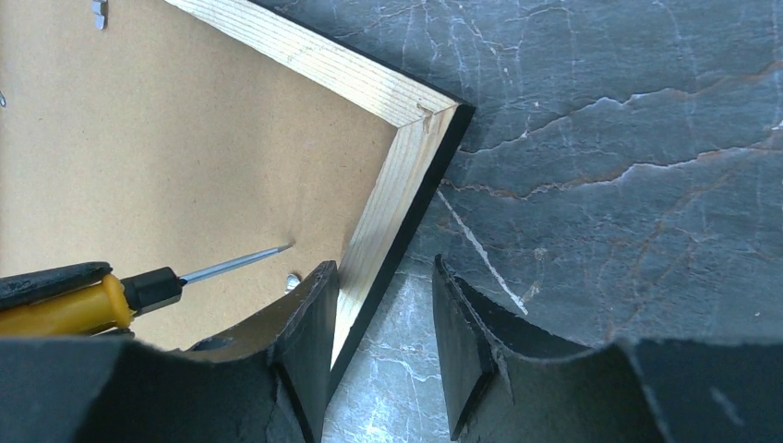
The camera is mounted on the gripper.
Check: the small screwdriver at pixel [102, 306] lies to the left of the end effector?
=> Yep.
